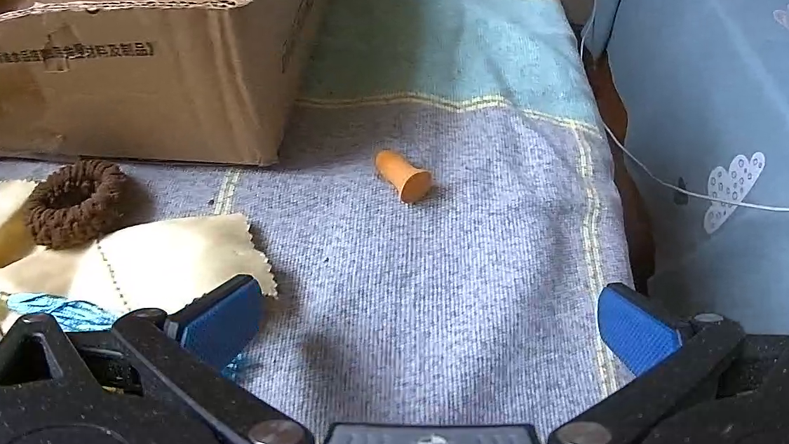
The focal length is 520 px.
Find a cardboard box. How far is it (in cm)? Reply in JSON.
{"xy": [116, 49], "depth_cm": 15.5}
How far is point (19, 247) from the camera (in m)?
0.162
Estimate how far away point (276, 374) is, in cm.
15.2
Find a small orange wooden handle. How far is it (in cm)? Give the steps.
Position in the image: (412, 182)
Edge pixels: (374, 162), (426, 193)
Size in the image = sqrt((426 - 374)^2 + (193 - 162)^2) = 61 px
True size ≈ 2.4 cm
Distance = focal length * true size / size in the image = 520 * 2.4 / 61 = 20.5 cm
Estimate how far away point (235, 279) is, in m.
0.120
